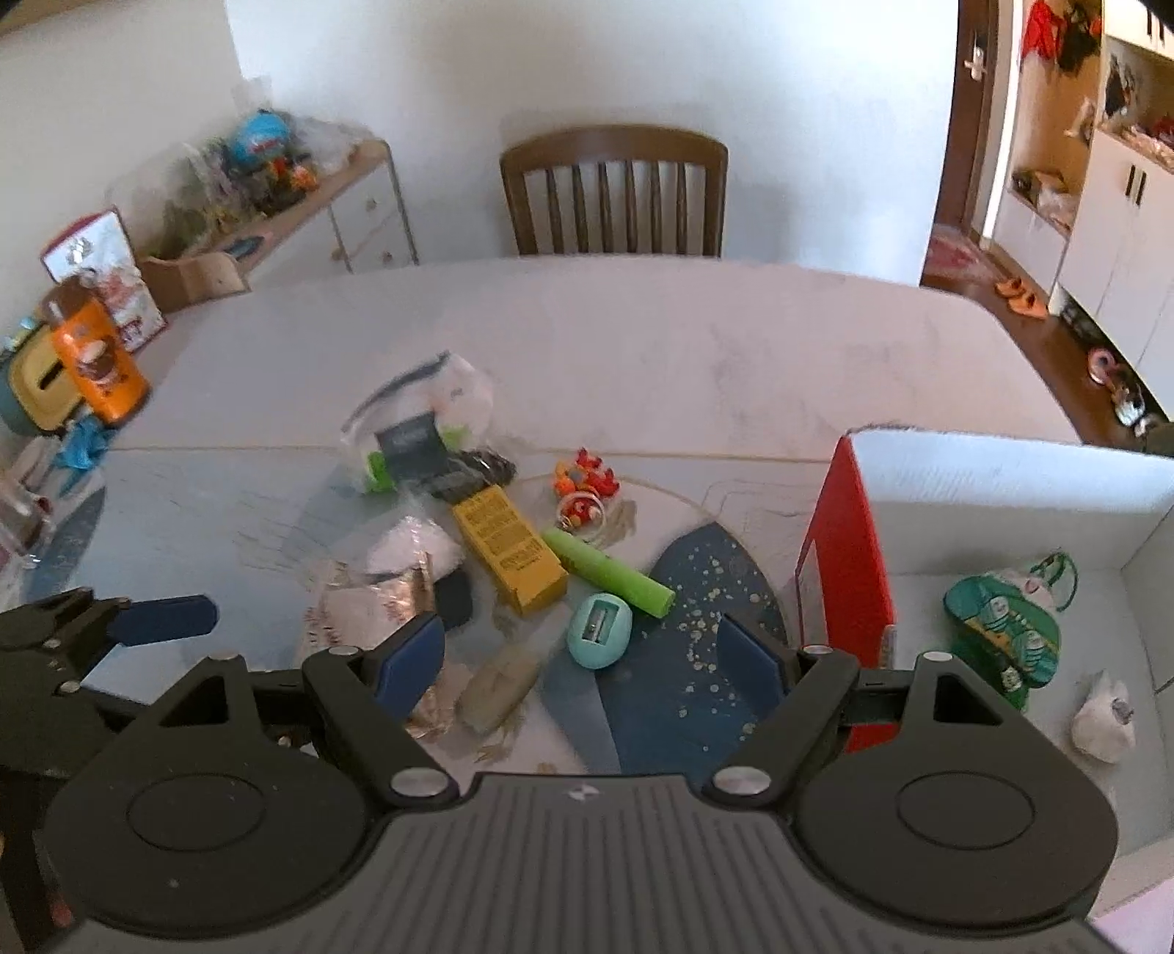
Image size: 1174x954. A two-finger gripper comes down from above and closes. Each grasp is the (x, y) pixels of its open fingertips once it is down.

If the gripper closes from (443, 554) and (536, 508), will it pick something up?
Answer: Yes

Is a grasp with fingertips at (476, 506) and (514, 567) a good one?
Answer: No

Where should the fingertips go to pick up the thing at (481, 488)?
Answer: [[456, 559], [531, 512]]

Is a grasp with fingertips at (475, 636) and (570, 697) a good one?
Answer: Yes

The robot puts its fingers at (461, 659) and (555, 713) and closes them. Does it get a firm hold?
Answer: Yes

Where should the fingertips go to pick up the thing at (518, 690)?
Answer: [[466, 668], [539, 715]]

